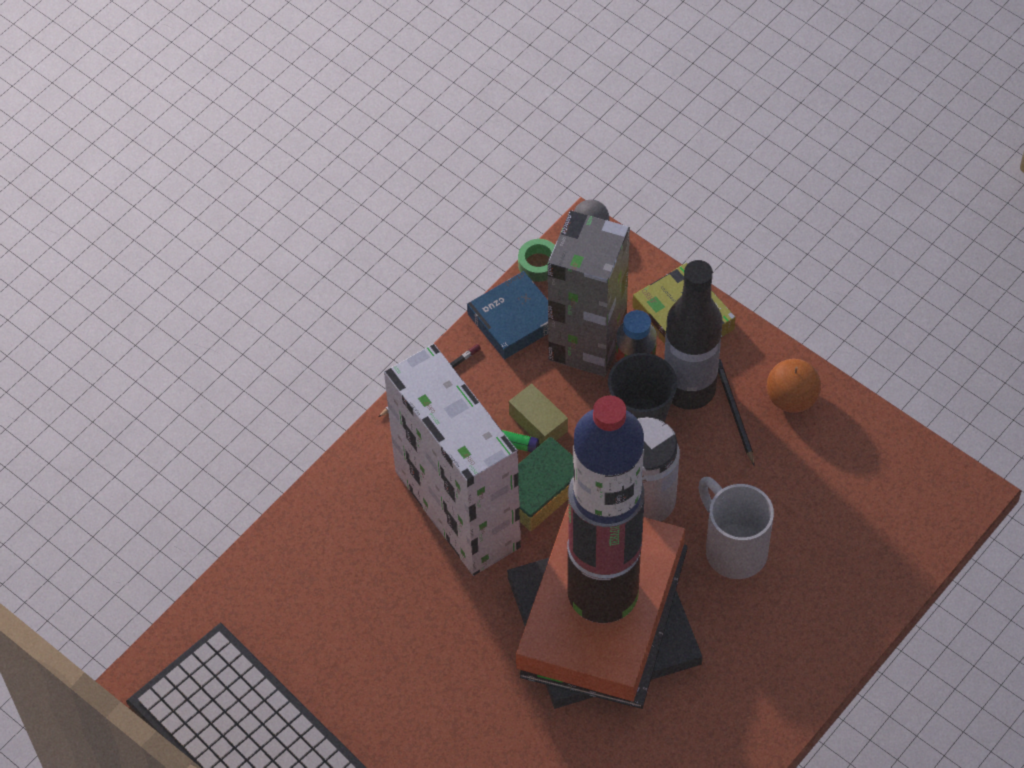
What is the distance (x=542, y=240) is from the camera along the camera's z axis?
2.956 meters

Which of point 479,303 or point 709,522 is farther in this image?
point 479,303

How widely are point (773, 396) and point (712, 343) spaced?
11.8cm

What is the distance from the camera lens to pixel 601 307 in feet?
9.058

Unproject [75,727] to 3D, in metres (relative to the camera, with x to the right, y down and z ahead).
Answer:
(-0.422, 0.332, 2.473)

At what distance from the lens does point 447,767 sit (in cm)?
263.7

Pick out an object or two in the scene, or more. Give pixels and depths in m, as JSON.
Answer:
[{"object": "bottle", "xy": [608, 462], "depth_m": 2.361}]

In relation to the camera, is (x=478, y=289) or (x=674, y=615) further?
(x=478, y=289)

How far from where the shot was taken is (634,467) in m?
2.384

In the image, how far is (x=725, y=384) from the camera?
2863 millimetres

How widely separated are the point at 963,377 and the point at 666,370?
1.092 meters

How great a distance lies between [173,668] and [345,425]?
1.096 metres

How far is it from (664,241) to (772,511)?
1.275 m

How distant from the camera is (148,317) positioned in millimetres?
3856

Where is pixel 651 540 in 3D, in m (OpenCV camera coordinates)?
(0.147, 0.165, 2.695)

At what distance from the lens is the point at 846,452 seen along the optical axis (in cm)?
282.3

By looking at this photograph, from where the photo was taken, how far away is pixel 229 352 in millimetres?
3820

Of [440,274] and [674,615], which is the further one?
[440,274]
